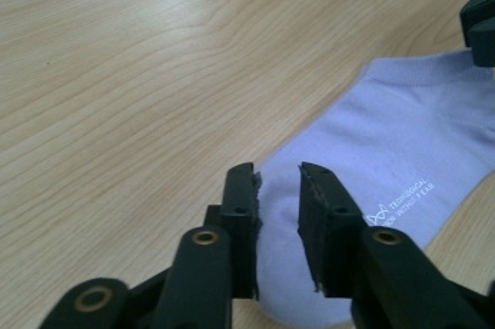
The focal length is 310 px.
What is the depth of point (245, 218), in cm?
7.2
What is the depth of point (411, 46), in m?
0.219
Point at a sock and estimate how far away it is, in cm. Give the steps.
Position in the image: (427, 125)
Edges: (314, 124), (428, 242)
Size in the image = √((428 − 314)² + (242 − 124)²) = 164 px
Actual size ≈ 8.4 cm
Depth = focal length × actual size / size in the image = 310 × 8.4 / 164 = 15.9 cm
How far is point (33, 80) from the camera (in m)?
0.183
